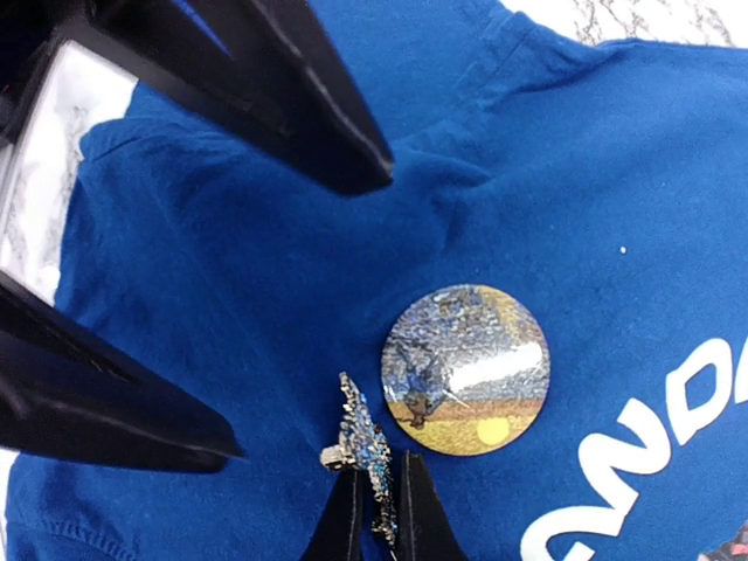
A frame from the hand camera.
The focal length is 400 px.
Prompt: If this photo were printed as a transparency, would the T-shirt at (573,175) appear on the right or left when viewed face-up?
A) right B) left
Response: A

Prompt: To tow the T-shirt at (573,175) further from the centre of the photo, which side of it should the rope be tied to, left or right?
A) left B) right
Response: B

